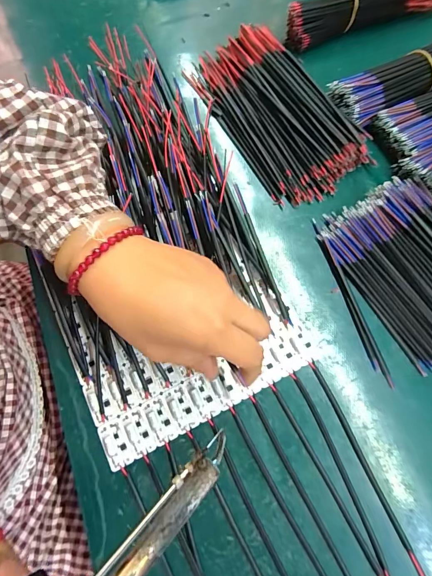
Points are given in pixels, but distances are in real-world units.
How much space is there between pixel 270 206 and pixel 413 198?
128mm

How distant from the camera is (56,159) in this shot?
0.676ft

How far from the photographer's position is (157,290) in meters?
0.190

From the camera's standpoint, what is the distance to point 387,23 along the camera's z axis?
0.373 meters

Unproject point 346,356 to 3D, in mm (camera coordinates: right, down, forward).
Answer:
(110, 54, 314)

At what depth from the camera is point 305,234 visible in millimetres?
329

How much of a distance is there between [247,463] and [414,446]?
135 millimetres

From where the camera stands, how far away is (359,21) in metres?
0.354

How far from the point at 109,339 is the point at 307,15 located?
0.397m

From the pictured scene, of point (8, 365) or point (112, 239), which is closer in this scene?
point (112, 239)

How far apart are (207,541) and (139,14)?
0.558 m

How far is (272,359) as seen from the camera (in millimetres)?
306

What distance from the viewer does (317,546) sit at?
291mm

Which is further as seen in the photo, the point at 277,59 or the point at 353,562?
the point at 277,59

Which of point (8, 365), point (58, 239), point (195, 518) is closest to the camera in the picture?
point (58, 239)

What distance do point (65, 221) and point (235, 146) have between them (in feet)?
0.727

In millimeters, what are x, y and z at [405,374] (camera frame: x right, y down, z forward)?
(159, 68, 316)

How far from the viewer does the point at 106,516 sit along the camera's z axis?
0.275m

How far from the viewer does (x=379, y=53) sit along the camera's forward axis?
0.393 metres

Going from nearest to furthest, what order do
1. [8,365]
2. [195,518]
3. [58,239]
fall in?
[58,239]
[195,518]
[8,365]

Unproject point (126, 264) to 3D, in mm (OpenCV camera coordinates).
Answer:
(-55, -16, 193)

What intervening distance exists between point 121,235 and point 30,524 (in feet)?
1.106

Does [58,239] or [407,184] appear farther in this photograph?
[407,184]
